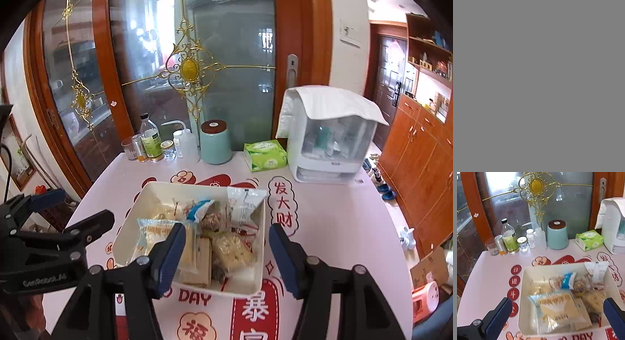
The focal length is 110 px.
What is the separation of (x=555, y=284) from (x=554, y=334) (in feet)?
0.645

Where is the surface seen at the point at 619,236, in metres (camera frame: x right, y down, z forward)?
(0.363, -0.100, 0.439)

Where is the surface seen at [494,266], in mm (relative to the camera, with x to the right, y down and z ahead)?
(-254, 51, 582)

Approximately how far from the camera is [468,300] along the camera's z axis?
43.9 cm

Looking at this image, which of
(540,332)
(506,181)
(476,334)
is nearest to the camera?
(476,334)

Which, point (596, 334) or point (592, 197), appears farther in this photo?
point (592, 197)

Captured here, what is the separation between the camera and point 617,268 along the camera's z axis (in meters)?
0.448

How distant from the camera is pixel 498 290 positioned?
0.463 m

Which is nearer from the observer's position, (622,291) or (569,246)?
(622,291)

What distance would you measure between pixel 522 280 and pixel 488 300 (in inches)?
8.05

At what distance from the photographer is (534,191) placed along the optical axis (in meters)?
0.508

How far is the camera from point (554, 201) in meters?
0.554

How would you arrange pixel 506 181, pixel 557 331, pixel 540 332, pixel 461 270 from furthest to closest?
pixel 461 270 > pixel 506 181 > pixel 557 331 > pixel 540 332

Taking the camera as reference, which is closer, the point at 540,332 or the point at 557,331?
the point at 540,332

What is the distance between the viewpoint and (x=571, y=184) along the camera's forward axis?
0.486 meters

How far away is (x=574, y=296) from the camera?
0.360 metres

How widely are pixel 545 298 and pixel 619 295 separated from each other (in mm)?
232

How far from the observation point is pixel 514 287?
1.526ft

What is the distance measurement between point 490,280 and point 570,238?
0.530m

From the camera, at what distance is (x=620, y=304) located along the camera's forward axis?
258mm

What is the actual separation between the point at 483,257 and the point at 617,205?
769 mm

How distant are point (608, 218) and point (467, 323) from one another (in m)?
0.816

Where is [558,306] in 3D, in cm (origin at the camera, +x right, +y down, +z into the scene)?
(4.8, 14.8, 30.3)
